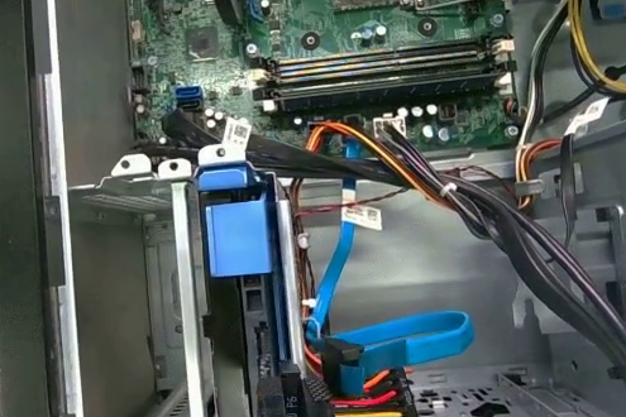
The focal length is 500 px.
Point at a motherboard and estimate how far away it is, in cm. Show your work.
Position in the image: (285, 15)
Edge pixels: (129, 24), (509, 24)
Span in the image = 509 - 129 = 380 px
Physical span ≈ 24.7 cm
Depth = focal length · physical span / span in the image = 500 · 24.7 / 380 = 32.5 cm
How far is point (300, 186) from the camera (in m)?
0.277
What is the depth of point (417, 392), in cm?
31.6
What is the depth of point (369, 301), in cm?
33.4
